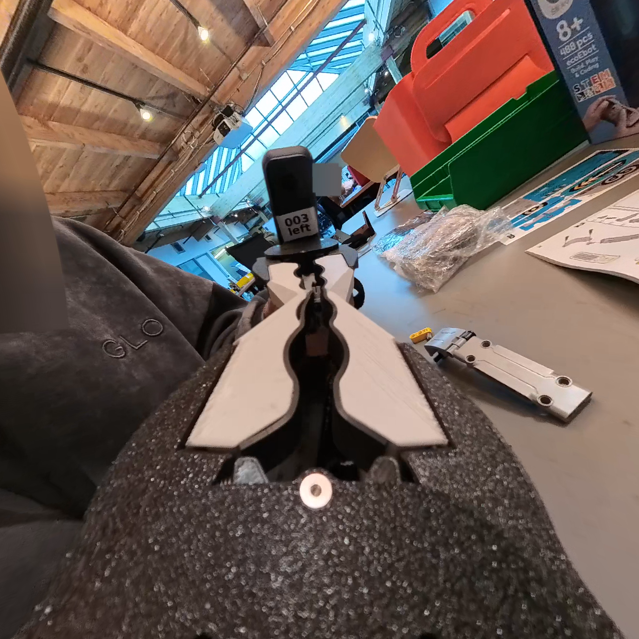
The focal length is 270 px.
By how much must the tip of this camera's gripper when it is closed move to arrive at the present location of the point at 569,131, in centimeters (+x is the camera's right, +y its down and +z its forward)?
(38.8, -27.5, 26.2)

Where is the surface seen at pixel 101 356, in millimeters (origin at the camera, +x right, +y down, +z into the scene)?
(-202, 35, 249)

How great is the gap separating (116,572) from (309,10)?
19.653 ft

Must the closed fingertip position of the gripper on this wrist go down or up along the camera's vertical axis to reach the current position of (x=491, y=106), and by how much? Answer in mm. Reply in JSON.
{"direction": "up", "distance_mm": 445}

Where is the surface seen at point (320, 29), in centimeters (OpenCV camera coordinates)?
(2.3, -445.1, 410.9)

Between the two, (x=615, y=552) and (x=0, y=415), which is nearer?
(x=615, y=552)

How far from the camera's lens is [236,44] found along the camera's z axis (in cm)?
398.3

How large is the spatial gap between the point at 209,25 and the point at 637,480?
5.31m

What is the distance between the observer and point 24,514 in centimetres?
17.0

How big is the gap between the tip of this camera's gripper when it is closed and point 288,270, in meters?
0.07

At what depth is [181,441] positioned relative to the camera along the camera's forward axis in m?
0.06

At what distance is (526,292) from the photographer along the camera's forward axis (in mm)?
250

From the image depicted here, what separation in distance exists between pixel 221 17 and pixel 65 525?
531.4cm

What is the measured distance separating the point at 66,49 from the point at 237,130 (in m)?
2.12

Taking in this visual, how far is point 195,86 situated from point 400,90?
4.77 meters

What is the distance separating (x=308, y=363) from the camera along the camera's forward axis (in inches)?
14.57

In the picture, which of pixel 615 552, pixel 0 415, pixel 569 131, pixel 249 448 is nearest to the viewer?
pixel 249 448

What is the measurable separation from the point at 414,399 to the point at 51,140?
4.51 meters

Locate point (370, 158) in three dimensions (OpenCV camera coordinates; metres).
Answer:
(0.224, -0.700, 1.167)

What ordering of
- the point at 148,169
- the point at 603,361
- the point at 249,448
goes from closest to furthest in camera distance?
the point at 249,448
the point at 603,361
the point at 148,169

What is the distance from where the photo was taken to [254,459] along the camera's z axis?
60 mm

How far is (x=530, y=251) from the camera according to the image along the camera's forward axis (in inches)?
11.38

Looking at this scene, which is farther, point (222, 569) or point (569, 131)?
point (569, 131)

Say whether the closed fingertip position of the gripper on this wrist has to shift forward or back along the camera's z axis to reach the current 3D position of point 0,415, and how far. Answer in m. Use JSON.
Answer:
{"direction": "forward", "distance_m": 0.032}

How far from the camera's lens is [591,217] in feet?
0.88

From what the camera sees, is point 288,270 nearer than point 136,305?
Yes

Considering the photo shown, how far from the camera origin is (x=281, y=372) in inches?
3.28
